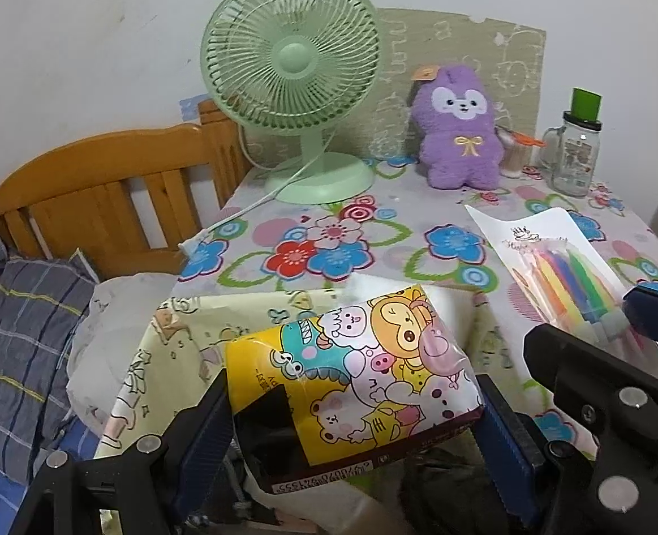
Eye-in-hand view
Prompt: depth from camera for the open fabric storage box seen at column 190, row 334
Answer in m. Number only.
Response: 0.210

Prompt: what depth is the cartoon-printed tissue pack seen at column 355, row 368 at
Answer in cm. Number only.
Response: 10.2

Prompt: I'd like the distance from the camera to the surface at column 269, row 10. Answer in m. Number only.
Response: 0.306

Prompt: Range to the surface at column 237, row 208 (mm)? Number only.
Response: 504

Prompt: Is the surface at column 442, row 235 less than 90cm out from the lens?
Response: yes

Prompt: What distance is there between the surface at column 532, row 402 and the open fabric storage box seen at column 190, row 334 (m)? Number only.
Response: 0.253

